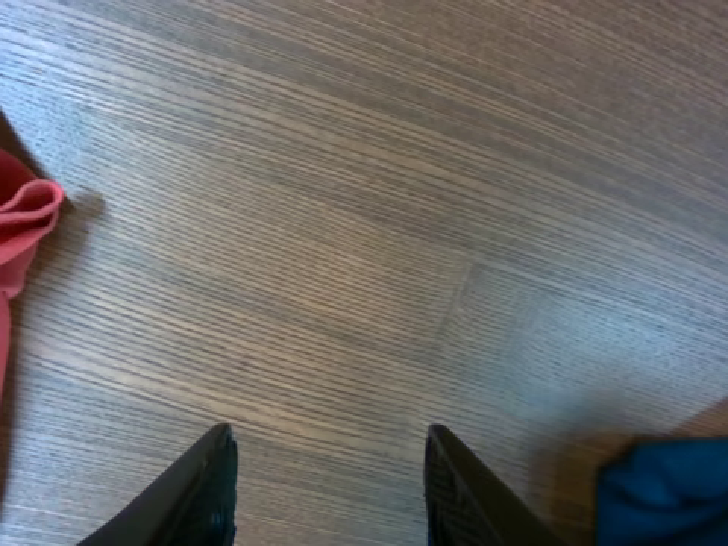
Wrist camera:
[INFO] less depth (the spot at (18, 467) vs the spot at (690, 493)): the spot at (18, 467)
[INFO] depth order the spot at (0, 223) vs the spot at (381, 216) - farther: the spot at (381, 216)
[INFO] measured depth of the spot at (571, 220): 22.4 cm
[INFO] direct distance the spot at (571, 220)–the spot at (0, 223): 21.9 cm
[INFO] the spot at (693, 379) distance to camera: 24.9 cm
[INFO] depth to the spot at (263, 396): 20.2 cm
